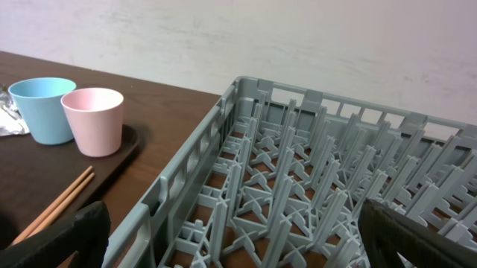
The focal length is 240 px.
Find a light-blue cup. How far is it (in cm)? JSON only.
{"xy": [35, 101], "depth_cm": 31.0}
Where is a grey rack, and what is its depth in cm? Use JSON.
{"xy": [250, 203], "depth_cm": 29.8}
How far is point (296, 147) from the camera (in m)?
0.430
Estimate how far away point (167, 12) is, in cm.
55.2
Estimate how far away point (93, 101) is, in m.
0.360
